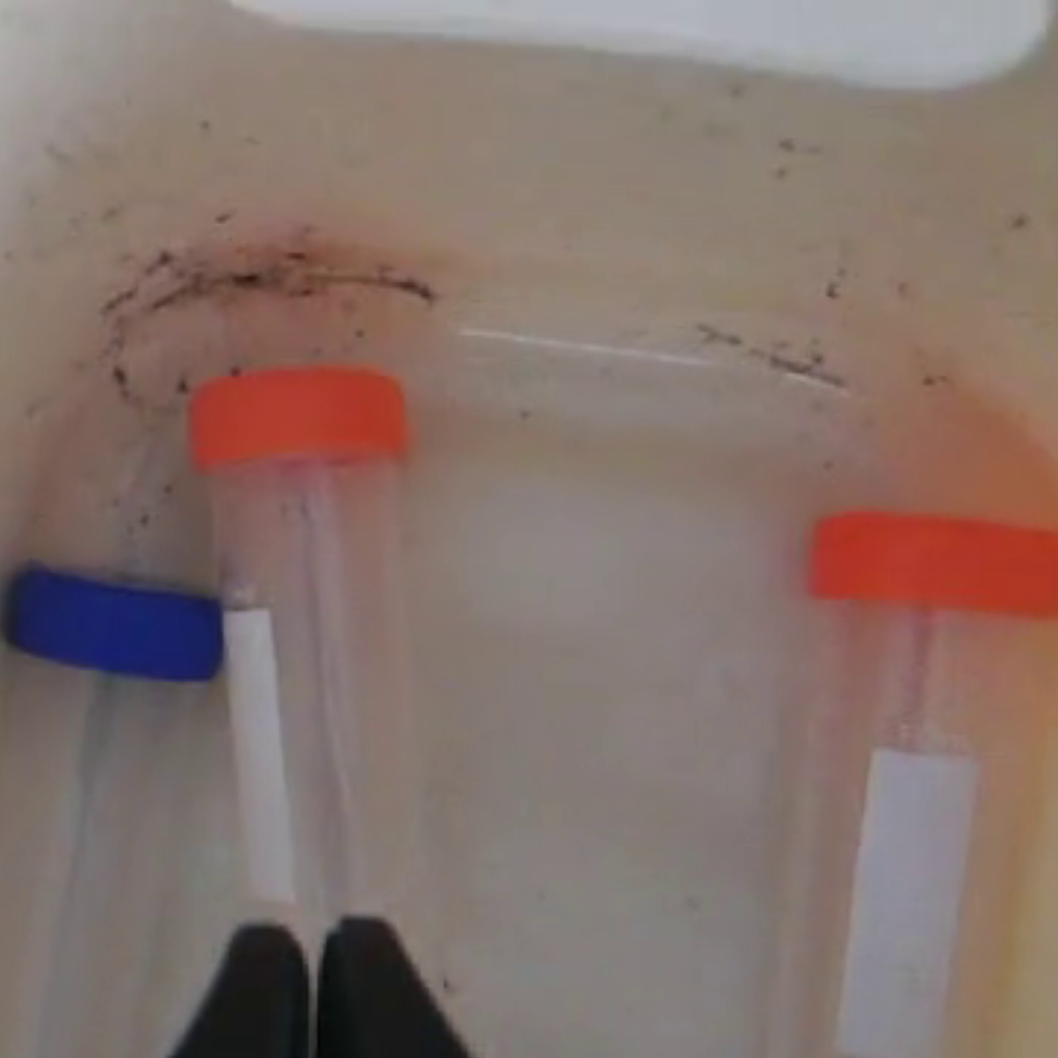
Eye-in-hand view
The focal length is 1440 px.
Query: The blue cap near <160, 633>, length end to end (millimeters)?
Result: About 37mm.
